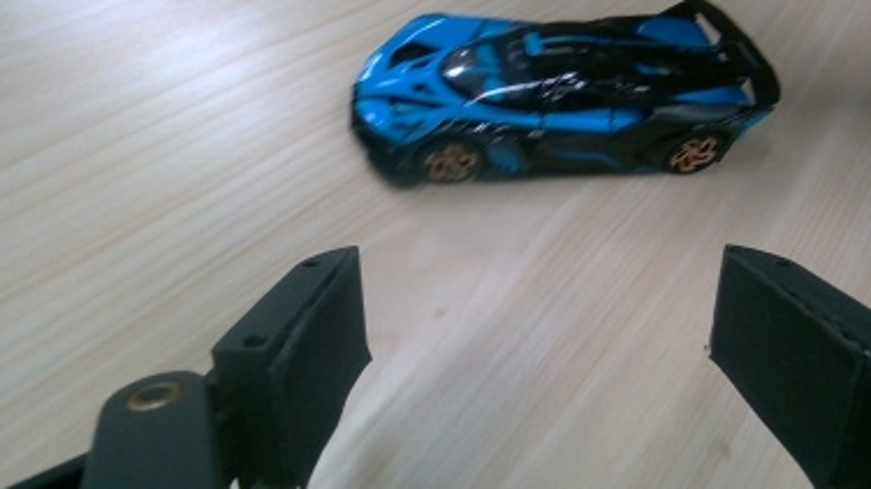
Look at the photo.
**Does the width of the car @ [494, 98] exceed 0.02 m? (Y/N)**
Y

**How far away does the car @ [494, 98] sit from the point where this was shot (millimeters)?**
167 mm

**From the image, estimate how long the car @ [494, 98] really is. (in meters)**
0.148 m

